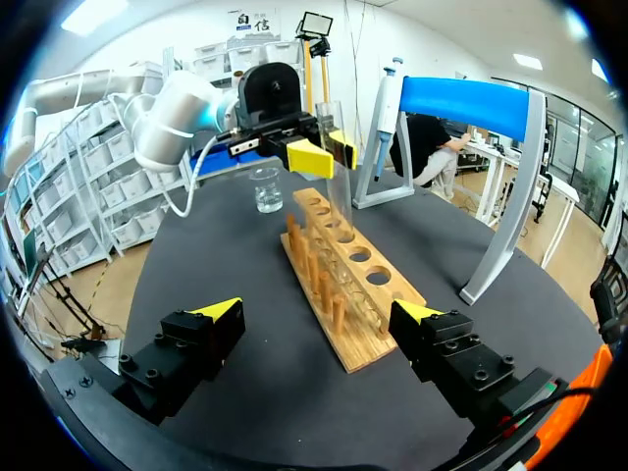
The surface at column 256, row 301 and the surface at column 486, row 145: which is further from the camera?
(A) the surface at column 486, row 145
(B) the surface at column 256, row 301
A
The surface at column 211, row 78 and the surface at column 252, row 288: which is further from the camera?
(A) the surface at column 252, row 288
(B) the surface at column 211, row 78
B
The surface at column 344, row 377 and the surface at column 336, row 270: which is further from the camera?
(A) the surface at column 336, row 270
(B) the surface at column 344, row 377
A
